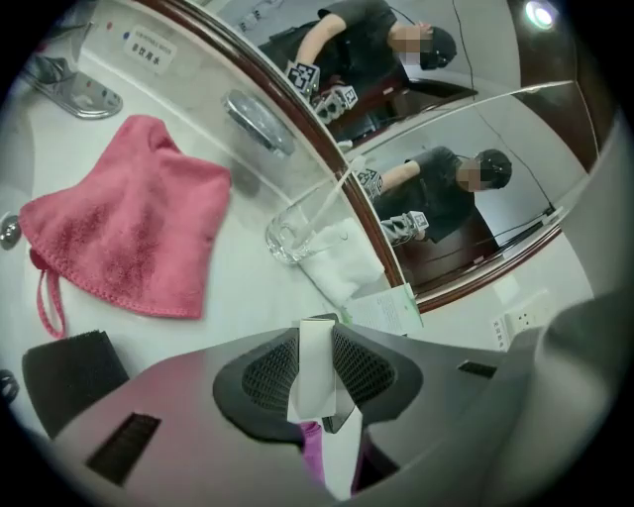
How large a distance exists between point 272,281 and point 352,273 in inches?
5.72

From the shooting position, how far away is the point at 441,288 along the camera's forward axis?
29.6cm

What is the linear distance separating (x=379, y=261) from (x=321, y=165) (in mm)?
205

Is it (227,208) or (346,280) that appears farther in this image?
(346,280)

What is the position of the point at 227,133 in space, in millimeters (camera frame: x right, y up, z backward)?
(-128, 173, -168)

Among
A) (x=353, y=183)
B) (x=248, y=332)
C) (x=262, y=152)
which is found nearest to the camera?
(x=248, y=332)

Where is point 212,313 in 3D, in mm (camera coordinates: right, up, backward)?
(-82, -51, -101)

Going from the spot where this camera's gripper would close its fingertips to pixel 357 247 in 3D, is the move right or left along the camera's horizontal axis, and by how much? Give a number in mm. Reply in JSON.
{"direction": "right", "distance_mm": 67}

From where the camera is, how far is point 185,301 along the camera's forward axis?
7.7cm

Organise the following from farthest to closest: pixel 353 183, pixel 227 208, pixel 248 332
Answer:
pixel 353 183 > pixel 227 208 > pixel 248 332

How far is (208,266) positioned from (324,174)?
23.3 centimetres

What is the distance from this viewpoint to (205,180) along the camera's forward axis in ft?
0.397

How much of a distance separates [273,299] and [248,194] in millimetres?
151

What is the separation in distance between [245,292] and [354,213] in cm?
22.1

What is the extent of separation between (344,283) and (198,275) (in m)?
0.222

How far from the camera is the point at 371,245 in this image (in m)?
0.279

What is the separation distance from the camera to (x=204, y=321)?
3.68 inches

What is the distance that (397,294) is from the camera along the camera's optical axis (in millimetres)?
265

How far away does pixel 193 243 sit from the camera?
0.097 metres

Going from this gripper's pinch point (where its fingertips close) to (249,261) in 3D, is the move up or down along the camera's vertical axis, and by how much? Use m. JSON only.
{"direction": "up", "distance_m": 0.040}

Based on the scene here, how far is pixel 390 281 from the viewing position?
301 millimetres

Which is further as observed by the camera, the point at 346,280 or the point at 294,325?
the point at 346,280

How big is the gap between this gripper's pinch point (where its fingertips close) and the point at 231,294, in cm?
8.6

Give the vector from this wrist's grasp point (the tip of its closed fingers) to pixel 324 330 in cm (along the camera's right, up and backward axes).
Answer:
(-0.1, -0.4, 1.1)

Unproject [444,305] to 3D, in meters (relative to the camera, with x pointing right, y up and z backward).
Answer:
(0.323, -0.138, -0.288)

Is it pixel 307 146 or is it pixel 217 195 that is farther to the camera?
pixel 307 146

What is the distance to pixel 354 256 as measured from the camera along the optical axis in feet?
0.835
